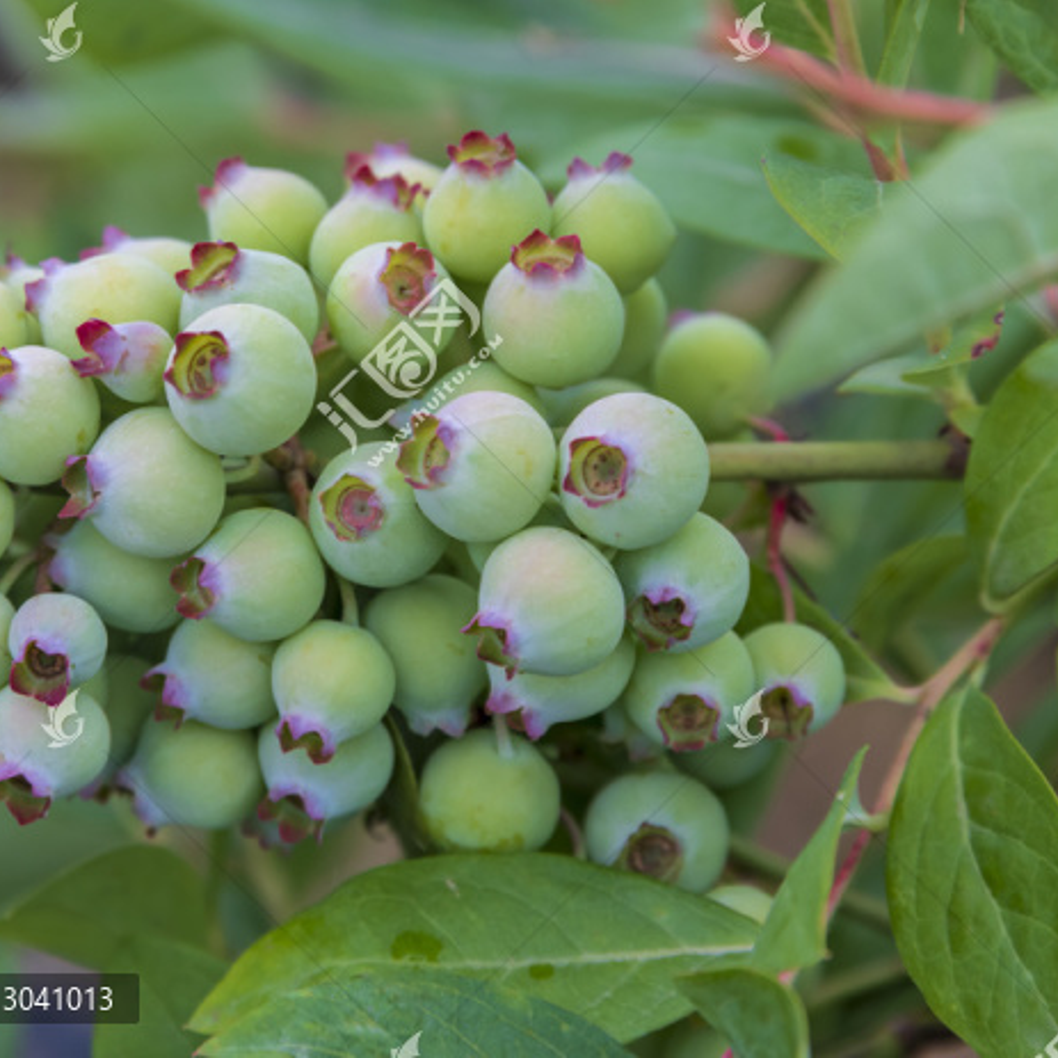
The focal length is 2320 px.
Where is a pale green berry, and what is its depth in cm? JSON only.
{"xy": [147, 485], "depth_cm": 15.5}
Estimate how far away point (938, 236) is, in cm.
11.8
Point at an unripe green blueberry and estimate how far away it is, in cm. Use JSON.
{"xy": [631, 469], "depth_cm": 15.3}
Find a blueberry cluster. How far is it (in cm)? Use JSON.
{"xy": [302, 517], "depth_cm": 16.5}
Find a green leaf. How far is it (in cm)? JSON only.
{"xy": [503, 938], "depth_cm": 16.7}
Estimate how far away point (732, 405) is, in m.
0.177
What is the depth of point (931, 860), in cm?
16.8
